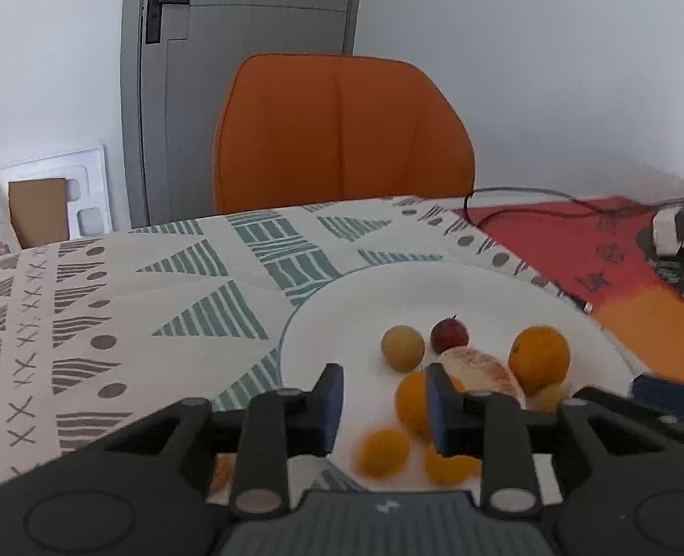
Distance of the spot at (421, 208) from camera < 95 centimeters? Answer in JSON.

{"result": true}

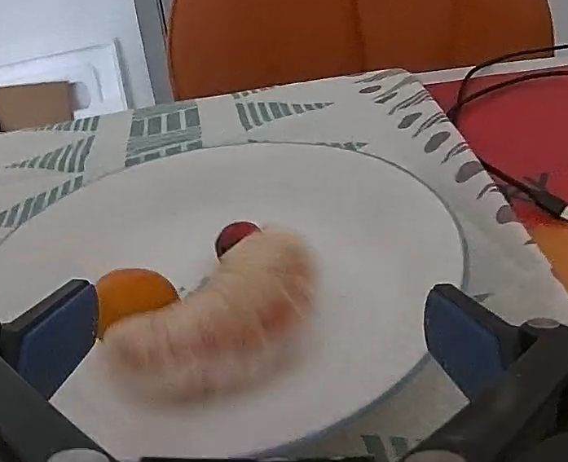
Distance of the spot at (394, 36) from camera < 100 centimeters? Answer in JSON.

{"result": true}

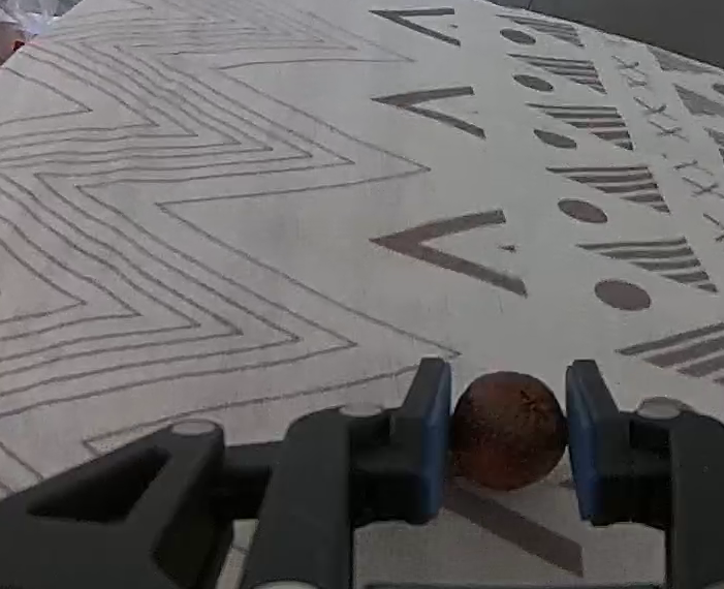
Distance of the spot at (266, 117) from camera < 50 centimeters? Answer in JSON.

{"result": true}

